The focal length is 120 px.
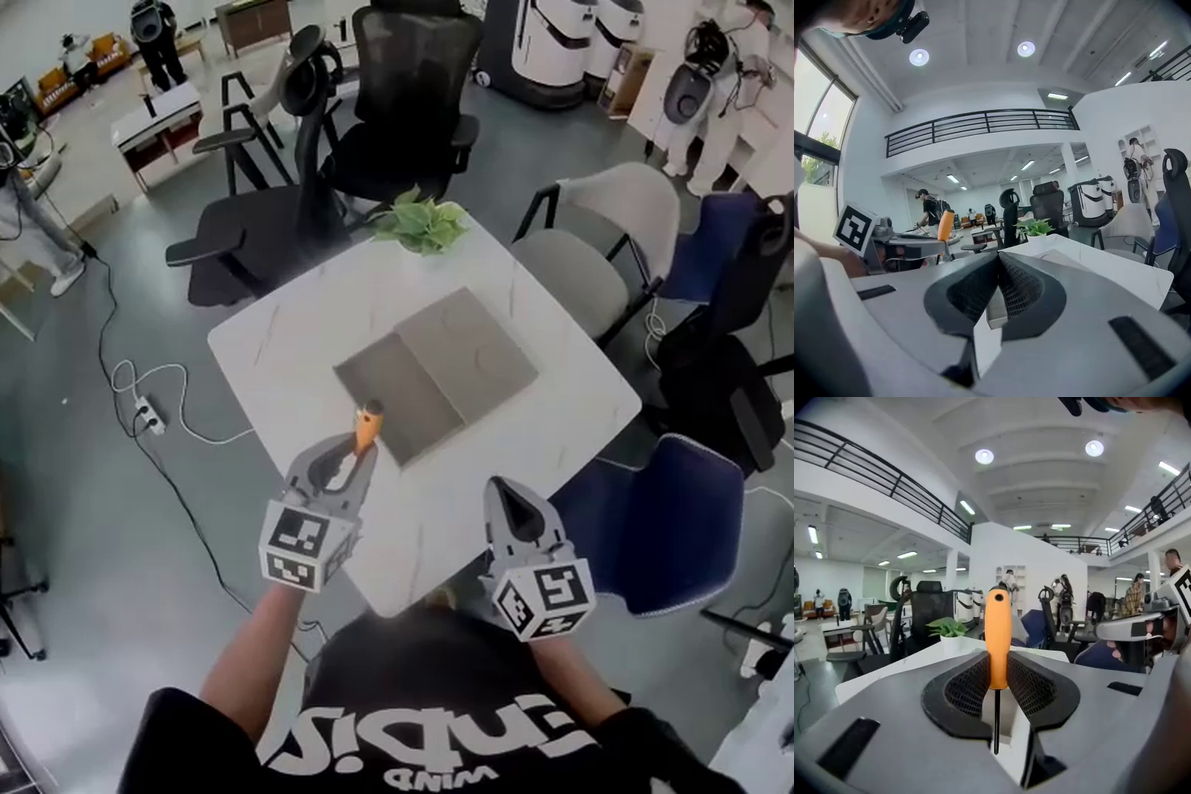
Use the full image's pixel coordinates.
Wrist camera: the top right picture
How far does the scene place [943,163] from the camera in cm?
340.9

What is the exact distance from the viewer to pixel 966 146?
8.732 feet

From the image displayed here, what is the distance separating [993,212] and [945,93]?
15.514ft

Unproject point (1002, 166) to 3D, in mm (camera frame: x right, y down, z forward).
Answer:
(387, -1315, 4643)

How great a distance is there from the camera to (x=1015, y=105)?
3.02m

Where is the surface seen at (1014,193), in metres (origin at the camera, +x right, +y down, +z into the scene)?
(0.216, -0.049, 1.126)

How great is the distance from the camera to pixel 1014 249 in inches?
26.48

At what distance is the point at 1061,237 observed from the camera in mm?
645

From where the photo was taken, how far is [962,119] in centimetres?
285.2

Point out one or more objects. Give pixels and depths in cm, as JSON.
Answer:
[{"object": "screwdriver", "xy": [945, 223], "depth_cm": 23.1}]

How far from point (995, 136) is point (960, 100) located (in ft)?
5.96

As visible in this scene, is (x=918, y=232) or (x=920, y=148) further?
(x=920, y=148)

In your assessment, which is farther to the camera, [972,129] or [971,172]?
[971,172]

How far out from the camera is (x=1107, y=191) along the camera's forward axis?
2.06 meters

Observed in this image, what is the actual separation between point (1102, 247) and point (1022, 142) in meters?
2.76

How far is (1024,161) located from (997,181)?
76.43 inches

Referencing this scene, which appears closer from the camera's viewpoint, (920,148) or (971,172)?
(920,148)

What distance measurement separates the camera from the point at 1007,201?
43.18 inches
